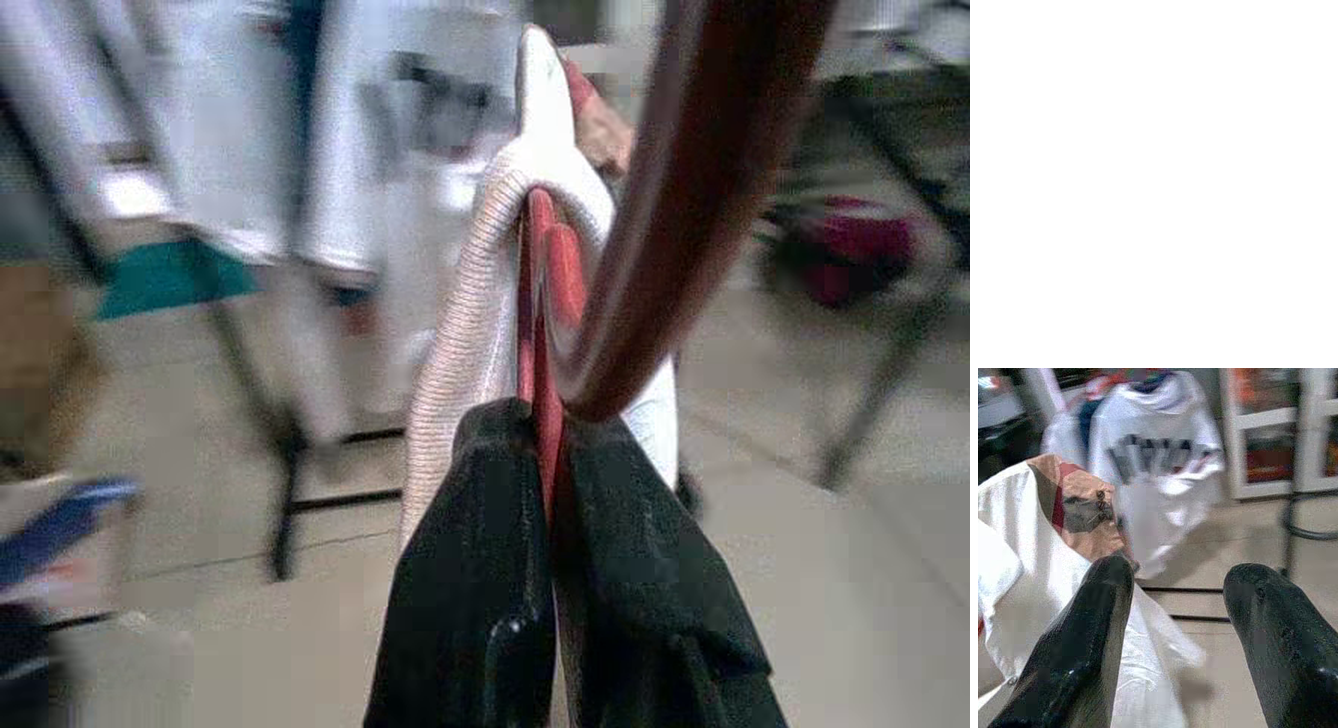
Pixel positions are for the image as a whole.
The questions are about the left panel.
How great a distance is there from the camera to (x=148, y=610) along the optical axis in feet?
2.96

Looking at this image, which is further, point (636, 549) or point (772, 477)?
point (772, 477)

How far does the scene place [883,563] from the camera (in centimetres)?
87.8

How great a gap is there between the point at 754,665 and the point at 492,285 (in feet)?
0.24

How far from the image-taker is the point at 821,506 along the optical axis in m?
0.94

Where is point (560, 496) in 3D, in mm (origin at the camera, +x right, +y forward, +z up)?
(9, 73, -16)

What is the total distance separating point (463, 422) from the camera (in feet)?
0.28

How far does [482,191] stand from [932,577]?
104.3 centimetres

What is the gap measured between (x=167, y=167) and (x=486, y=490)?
607mm

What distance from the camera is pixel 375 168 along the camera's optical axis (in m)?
0.61

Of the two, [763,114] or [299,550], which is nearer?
[763,114]

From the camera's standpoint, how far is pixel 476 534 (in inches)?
2.48

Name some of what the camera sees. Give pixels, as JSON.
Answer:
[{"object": "red hanger", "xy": [537, 280]}]

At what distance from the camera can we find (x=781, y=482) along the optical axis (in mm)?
983

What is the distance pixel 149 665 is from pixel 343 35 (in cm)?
84.7

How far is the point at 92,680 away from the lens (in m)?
0.85

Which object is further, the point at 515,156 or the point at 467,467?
the point at 515,156

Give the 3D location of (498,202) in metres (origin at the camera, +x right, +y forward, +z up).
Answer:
(0.002, 0.108, 0.028)
